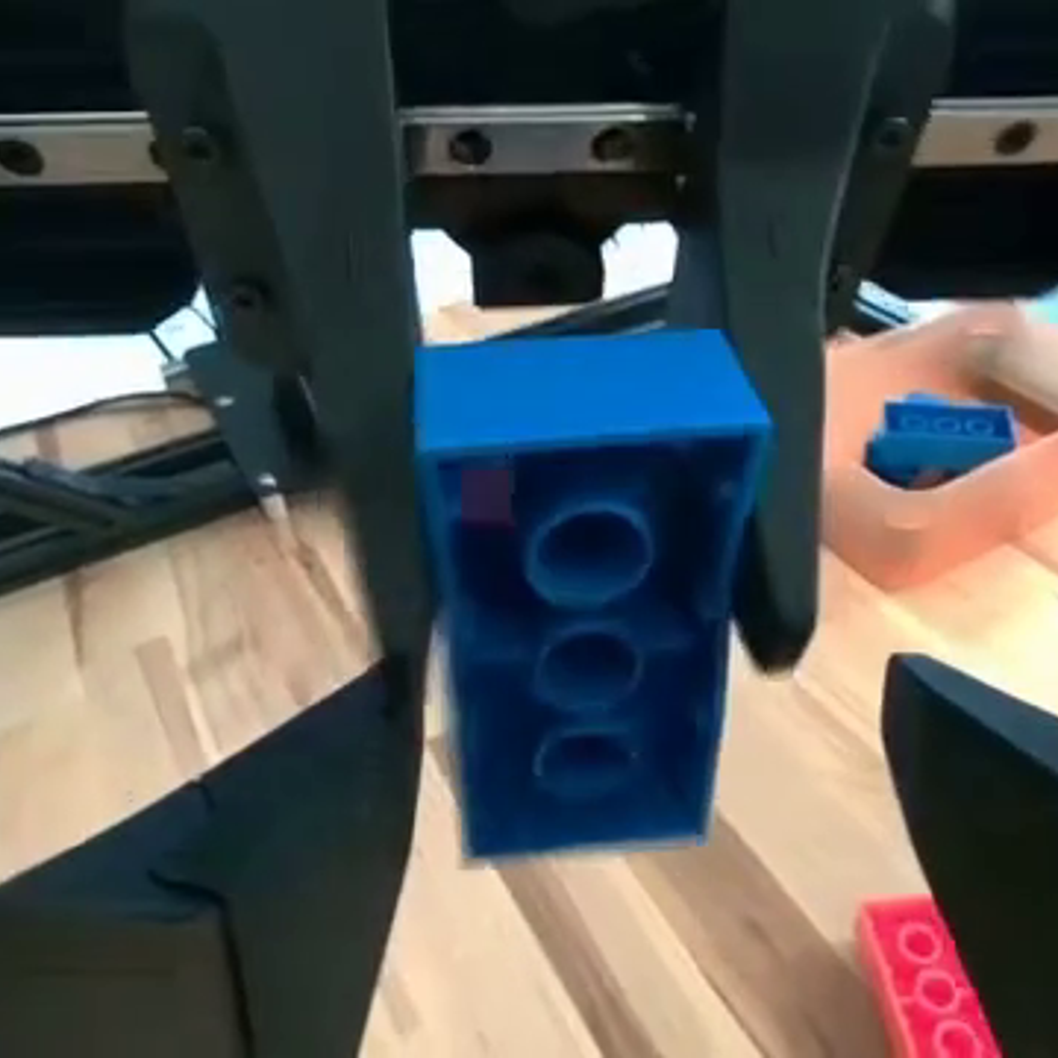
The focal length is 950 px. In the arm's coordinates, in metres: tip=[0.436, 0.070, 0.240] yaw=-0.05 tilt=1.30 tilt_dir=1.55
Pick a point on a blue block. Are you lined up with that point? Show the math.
Blue block: pixel (586, 589)
Going straight down, the gripper lands at: (662, 693)
Offset right in the image ≈ -0.008 m
Offset up in the image ≈ 0.004 m
Image right, in the arm's axes = (cos(yaw), sin(yaw)) = (cos(-0.05), sin(-0.05)) = (0.999, -0.050)
Image up, in the arm's axes = (-sin(yaw), cos(yaw)) = (0.050, 0.999)
Move = offset right · image right + offset up · image up = -0.008 · (0.999, -0.050) + 0.004 · (0.050, 0.999) = (-0.008, 0.004) m
New position = tip + move = (0.436, 0.070) + (-0.008, 0.004) = (0.428, 0.074) m
Distance to move = √((-0.008)² + 0.004²) = 0.009 m
Lined up (within 0.02 m)? 0.009 < 0.02, so yes
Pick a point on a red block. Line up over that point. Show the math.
Red block: pixel (924, 985)
Going straight down, the gripper lands at: (662, 693)
Offset right in the image ≈ 0.078 m
Offset up in the image ≈ 0.082 m, after correcting for the viewing angle (in raw pixels, the point is below the landing spot)
Image right, in the arm's axes = (cos(yaw), sin(yaw)) = (cos(-0.05), sin(-0.05)) = (0.999, -0.050)
Image up, in the arm's axes = (-sin(yaw), cos(yaw)) = (0.050, 0.999)
Move = offset right · image right + offset up · image up = 0.078 · (0.999, -0.050) + 0.082 · (0.050, 0.999) = (0.082, 0.078) m
New position = tip + move = (0.436, 0.070) + (0.082, 0.078) = (0.518, 0.148) m
Distance to move = √(0.082² + 0.078²) = 0.113 m
Already lined up (within 0.02 m)? 0.113 ≥ 0.02, so no
